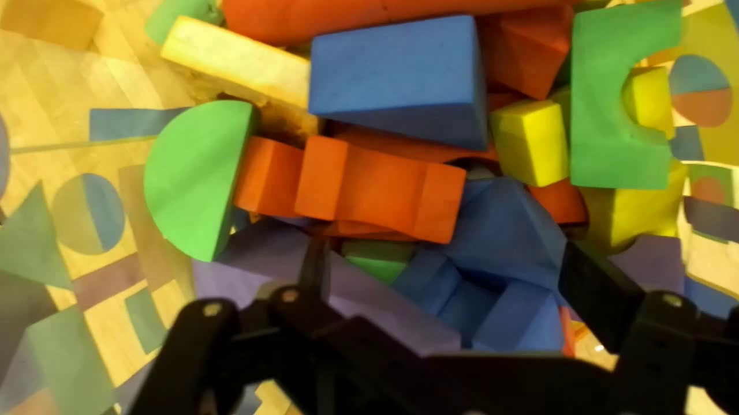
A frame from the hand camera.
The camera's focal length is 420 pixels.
If the photo were rotated 90 degrees clockwise, which would be further right: the notched blue block at <514, 313> or the blue rectangular block at <398, 72>?
a) the notched blue block b) the blue rectangular block
b
Is the horizontal gap from the green arch block at <600, 115> to the left edge bigger than half the image width?
a) yes b) no
a
A scan reads the image's pixels row by row starting from the top. Which does it reach first, the green half-round block at <193, 178> or the notched blue block at <514, 313>?
a) the green half-round block b) the notched blue block
a
If this photo were placed immediately to the left of another photo, would the notched blue block at <514, 313> be closer to the join than to this photo's outer edge?
a) no b) yes
b
If the camera image were flipped horizontally, on which side of the notched blue block at <514, 313> would the long purple block at <376, 293> appear, right or left?
a) right b) left
a
Which way do you tap the orange block at <381, 191>, left or right in this view, to close the gap between it and the green half-round block at <193, 178>?
a) right b) left
b
